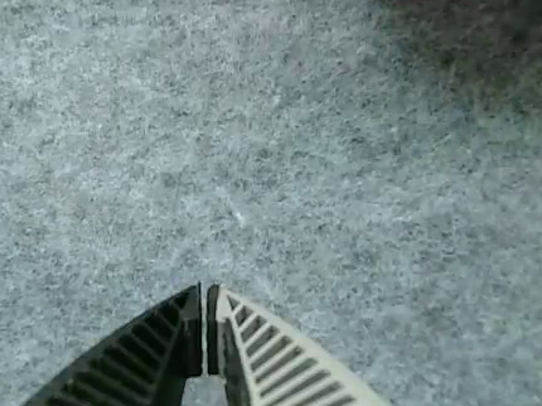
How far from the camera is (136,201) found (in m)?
0.143

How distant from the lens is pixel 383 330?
5.39 inches

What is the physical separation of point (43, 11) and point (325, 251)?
9.9cm

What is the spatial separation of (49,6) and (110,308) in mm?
83

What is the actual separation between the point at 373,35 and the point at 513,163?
46 mm

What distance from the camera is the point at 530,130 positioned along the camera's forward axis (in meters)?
0.143

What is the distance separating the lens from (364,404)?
0.088m

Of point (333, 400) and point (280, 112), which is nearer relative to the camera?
point (333, 400)

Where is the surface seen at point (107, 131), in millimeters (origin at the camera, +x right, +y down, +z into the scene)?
(-43, -19, 146)

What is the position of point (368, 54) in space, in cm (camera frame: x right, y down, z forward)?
(2.4, -3.7, 14.7)

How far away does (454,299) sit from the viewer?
13.7cm

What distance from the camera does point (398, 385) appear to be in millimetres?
135

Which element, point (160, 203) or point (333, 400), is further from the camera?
point (160, 203)

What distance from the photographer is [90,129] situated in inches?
5.76

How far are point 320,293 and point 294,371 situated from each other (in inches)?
1.73

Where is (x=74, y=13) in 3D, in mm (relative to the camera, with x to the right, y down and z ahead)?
(-53, -51, 152)

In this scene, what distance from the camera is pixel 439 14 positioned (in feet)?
0.484

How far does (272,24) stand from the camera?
14.9cm

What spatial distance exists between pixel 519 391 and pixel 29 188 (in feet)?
0.423

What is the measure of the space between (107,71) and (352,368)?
0.320ft

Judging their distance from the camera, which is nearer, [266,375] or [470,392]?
[266,375]
